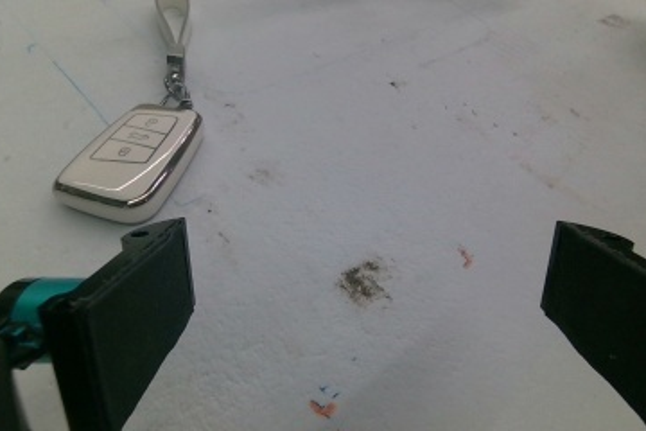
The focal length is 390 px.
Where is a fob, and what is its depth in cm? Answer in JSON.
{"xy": [117, 180], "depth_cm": 15.8}
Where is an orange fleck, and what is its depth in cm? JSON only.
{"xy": [323, 410], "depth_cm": 13.6}
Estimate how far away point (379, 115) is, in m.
0.245
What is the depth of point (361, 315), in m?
0.161
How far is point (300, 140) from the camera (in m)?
0.216
